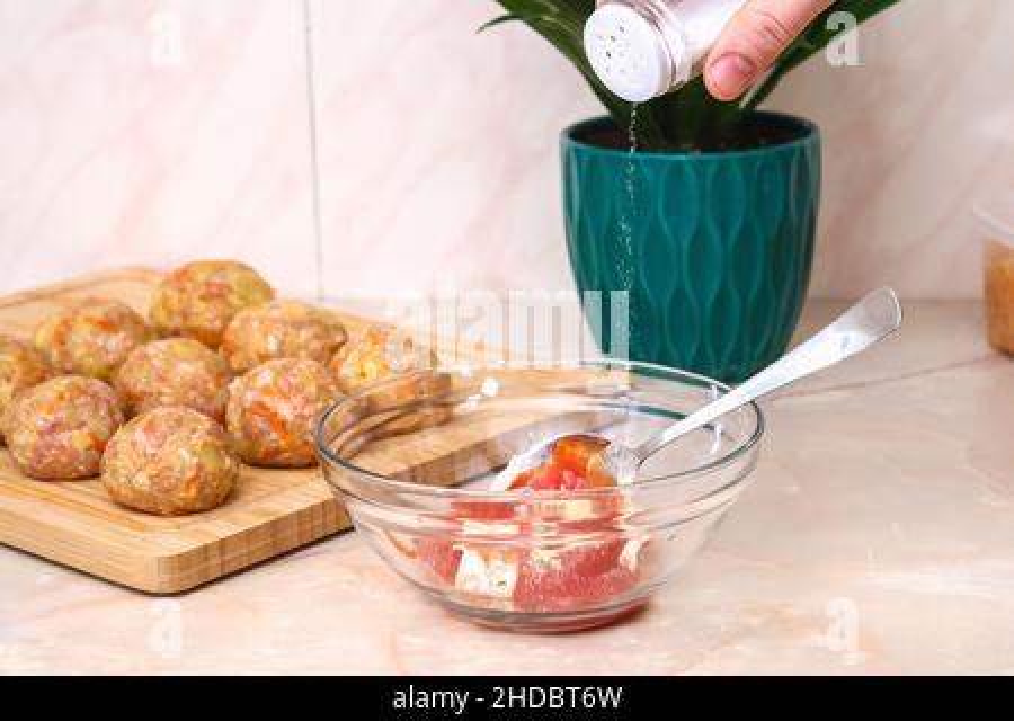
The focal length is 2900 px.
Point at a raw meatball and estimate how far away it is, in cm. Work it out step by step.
Pixel: (170, 463)
Endpoints: (102, 465), (237, 460)
Apparent span = √((237 - 102)² + (465 - 460)²) = 135 px
Actual span ≈ 5.1 cm
Distance from the camera = focal length × actual span / apparent span = 2900 × 5.1 / 135 = 109.6 cm
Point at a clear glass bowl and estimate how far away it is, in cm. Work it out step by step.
Pixel: (532, 532)
Endpoints: (330, 483), (740, 492)
Apparent span = √((740 - 330)² + (492 - 483)²) = 410 px
Actual span ≈ 14.5 cm
Distance from the camera = focal length × actual span / apparent span = 2900 × 14.5 / 410 = 102.6 cm
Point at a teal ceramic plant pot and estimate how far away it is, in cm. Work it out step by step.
Pixel: (692, 244)
Endpoints: (566, 224), (810, 264)
Apparent span = √((810 - 566)² + (264 - 224)²) = 247 px
Actual span ≈ 10.7 cm
Distance from the camera = focal length × actual span / apparent span = 2900 × 10.7 / 247 = 125.6 cm
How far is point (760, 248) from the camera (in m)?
1.252
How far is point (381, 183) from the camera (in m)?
1.430
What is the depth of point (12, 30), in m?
1.437
